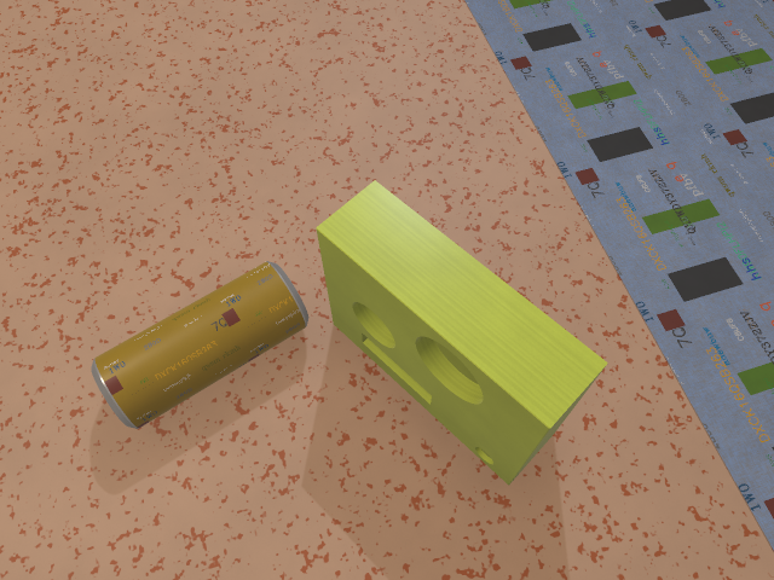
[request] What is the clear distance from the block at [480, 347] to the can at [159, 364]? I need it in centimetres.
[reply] around 1.6 centimeters
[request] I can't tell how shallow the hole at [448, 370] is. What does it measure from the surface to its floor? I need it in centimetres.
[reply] around 1.3 centimeters
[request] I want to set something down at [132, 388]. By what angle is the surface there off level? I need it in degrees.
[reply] around 33 deg
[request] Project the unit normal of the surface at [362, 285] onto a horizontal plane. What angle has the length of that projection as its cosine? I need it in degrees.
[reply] around 0 deg
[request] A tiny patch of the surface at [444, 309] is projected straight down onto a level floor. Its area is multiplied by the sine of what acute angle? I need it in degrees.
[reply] around 90 deg
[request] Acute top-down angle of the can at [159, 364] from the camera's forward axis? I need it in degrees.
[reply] around 56 deg
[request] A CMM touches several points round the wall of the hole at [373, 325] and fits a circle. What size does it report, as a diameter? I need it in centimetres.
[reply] around 3.7 centimeters
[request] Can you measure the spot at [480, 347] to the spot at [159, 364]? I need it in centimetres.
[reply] around 20.2 centimeters
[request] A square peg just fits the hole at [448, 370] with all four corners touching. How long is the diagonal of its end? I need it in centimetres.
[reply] around 4.9 centimeters
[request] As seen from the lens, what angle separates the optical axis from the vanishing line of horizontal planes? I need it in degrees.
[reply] around 61 deg
